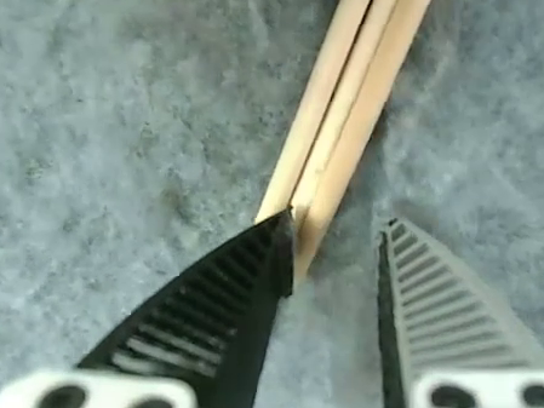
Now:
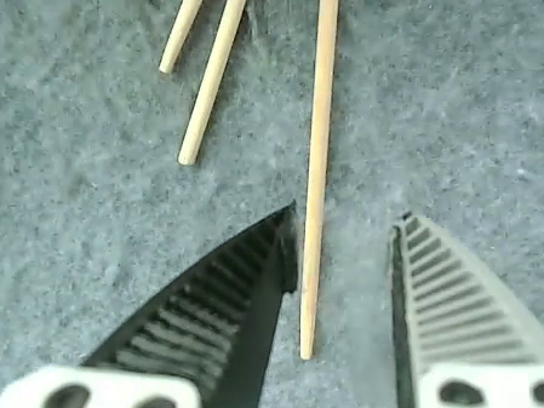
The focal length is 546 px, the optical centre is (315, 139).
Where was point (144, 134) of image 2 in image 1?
hidden
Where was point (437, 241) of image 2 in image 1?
on the gripper
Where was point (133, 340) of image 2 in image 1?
on the gripper
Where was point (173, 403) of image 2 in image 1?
on the gripper
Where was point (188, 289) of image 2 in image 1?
on the gripper
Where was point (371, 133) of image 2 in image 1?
hidden
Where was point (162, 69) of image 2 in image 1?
hidden
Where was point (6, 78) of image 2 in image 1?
out of view
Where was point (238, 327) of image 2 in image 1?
on the gripper
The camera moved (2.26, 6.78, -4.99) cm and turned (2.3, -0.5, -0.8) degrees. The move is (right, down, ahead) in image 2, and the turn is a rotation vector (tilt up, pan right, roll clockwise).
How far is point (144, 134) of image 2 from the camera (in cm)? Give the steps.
In image 1: hidden, so can't triangulate
Depth ≈ 19.2 cm
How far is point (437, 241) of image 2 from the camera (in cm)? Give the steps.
In image 1: it moves with the camera, so can't triangulate
Depth ≈ 11.6 cm
